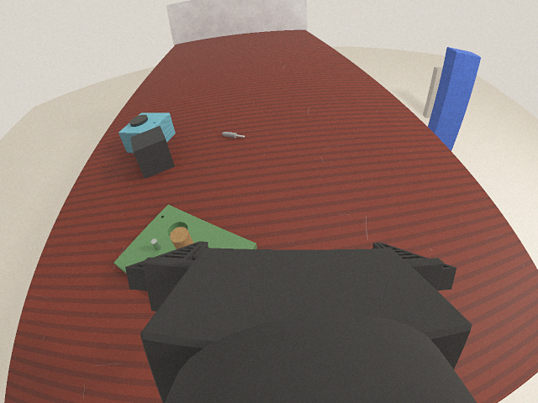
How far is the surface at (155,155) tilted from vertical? 0°
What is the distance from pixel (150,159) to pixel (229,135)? 6.0 inches
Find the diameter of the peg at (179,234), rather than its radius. 0.7 inches
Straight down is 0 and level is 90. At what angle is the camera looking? 44°
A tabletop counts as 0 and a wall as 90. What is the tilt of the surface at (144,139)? 0°
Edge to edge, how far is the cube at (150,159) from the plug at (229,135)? 4.1 inches
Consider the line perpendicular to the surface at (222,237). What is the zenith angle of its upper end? 0°
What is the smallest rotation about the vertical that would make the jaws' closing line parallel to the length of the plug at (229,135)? 20°
